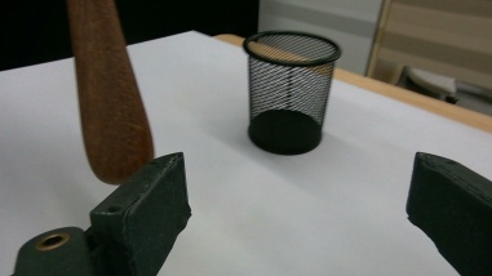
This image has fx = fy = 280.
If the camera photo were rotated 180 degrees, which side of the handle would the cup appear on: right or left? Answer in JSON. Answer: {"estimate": "left"}
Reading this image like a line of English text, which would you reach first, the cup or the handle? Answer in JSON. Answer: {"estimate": "the handle"}
